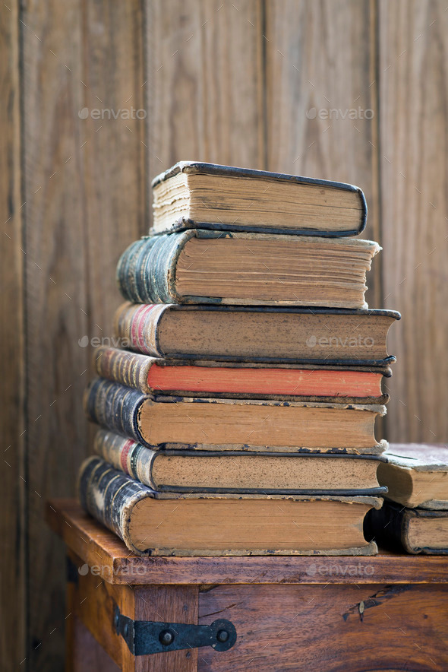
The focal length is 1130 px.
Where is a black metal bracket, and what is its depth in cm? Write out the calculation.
Pixel: (171, 635)
Opposite edges: (115, 632), (235, 638)
Span in pixels = √((235 − 115)² + (638 − 632)²) = 120 px
Actual span ≈ 6.8 cm
Depth = focal length × actual span ÷ span in pixels = 1130 × 6.8 ÷ 120 = 64.0 cm
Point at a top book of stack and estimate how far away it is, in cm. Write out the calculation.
Pixel: (253, 202)
Opposite edges: (153, 194), (366, 210)
Span in pixels = √((366 − 153)² + (210 − 194)²) = 214 px
Actual span ≈ 12.4 cm
Depth = focal length × actual span ÷ span in pixels = 1130 × 12.4 ÷ 214 = 65.5 cm
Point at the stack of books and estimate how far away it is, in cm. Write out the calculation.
Pixel: (243, 372)
Opposite edges: (219, 554), (267, 174)
Span in pixels = √((267 − 219)² + (554 − 174)²) = 383 px
Actual span ≈ 22.2 cm
Depth = focal length × actual span ÷ span in pixels = 1130 × 22.2 ÷ 383 = 65.5 cm
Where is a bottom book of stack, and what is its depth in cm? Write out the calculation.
Pixel: (224, 517)
Opposite edges: (80, 501), (374, 542)
Span in pixels = √((374 − 80)² + (542 − 501)²) = 297 px
Actual span ≈ 17.1 cm
Depth = focal length × actual span ÷ span in pixels = 1130 × 17.1 ÷ 297 = 65.1 cm
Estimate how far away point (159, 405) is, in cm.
63.9
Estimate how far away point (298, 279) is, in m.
0.656
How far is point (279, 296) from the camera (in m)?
0.654
